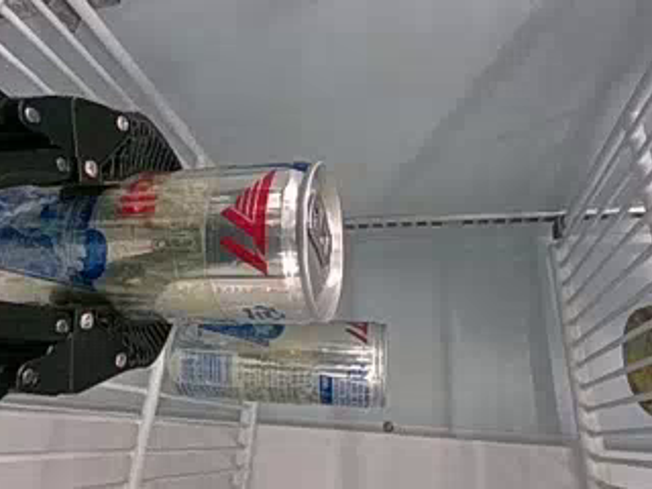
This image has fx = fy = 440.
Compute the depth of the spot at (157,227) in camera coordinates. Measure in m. ~0.130 m
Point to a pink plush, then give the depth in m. I can't tell, because I don't see any pink plush.
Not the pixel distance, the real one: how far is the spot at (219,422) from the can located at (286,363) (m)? ~0.154 m
